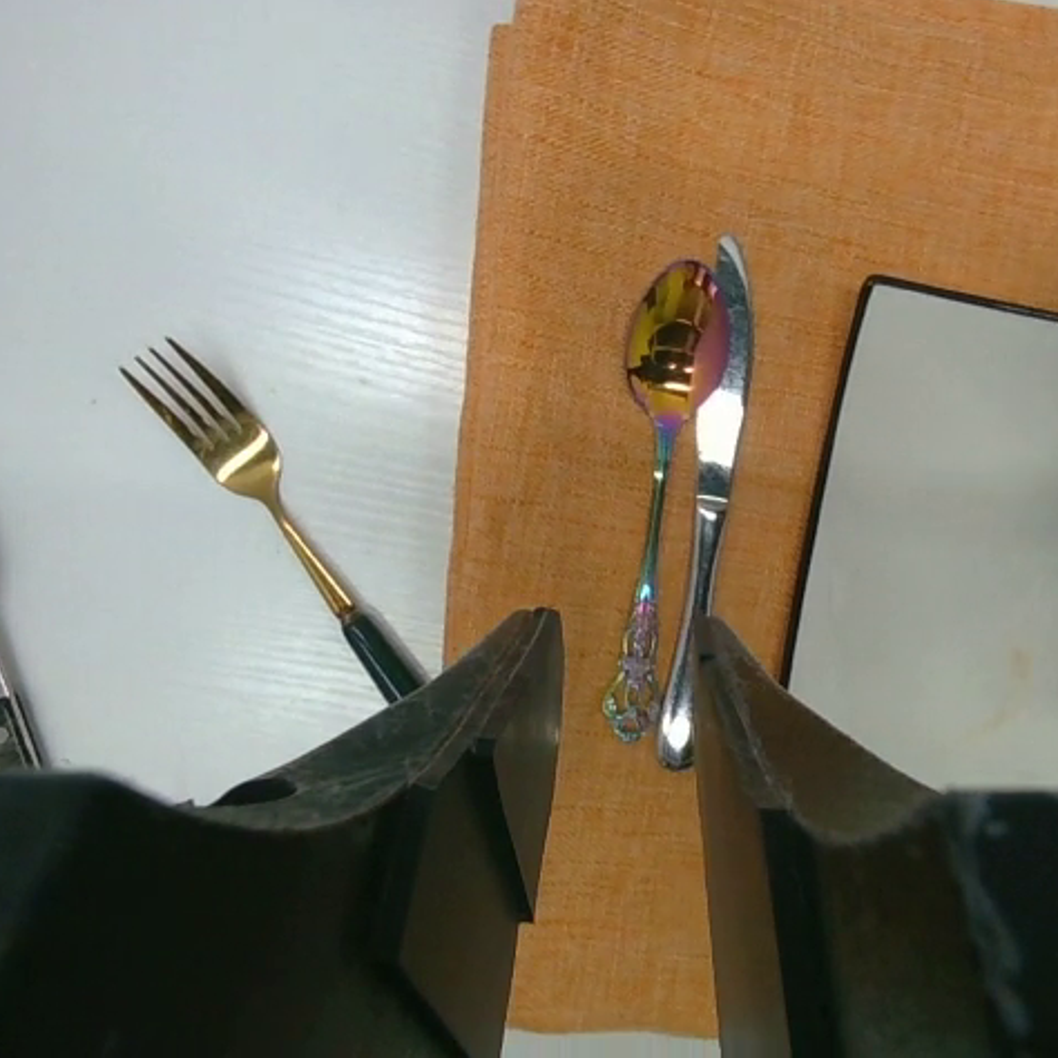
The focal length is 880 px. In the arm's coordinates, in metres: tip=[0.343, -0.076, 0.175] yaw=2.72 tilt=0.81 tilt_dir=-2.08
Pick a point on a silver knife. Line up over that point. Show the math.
Silver knife: at (722, 411)
Spot straight below the gripper: (602, 540)
Error right in the image ≈ 0.042 m
Error up in the image ≈ 0.044 m
Image right, in the arm's axes = (cos(yaw), sin(yaw)) = (cos(2.72), sin(2.72)) = (-0.912, 0.409)
Image up, in the arm's axes = (-sin(yaw), cos(yaw)) = (-0.409, -0.912)
Move = error right * image right + error up * image up = 0.042 * (-0.912, 0.409) + 0.044 * (-0.409, -0.912) = (-0.056, -0.023) m
New position = tip + move = (0.343, -0.076) + (-0.056, -0.023) = (0.287, -0.099) m
Distance to move = sqrt((-0.056)^2 + (-0.023)^2) = 0.061 m
Lined up to begin with (within 0.02 m)? 0.061 >= 0.02, so no
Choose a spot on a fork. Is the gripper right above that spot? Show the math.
Fork: at (202, 409)
Spot straight below the gripper: (602, 540)
Error right in the image ≈ -0.136 m
Error up in the image ≈ 0.044 m
Image right, in the arm's axes = (cos(yaw), sin(yaw)) = (cos(2.72), sin(2.72)) = (-0.912, 0.409)
Image up, in the arm's axes = (-sin(yaw), cos(yaw)) = (-0.409, -0.912)
Move = error right * image right + error up * image up = -0.136 * (-0.912, 0.409) + 0.044 * (-0.409, -0.912) = (0.106, -0.096) m
New position = tip + move = (0.343, -0.076) + (0.106, -0.096) = (0.449, -0.172) m
Distance to move = sqrt(0.106^2 + (-0.096)^2) = 0.143 m
Lined up (within 0.02 m)? 0.143 >= 0.02, so no
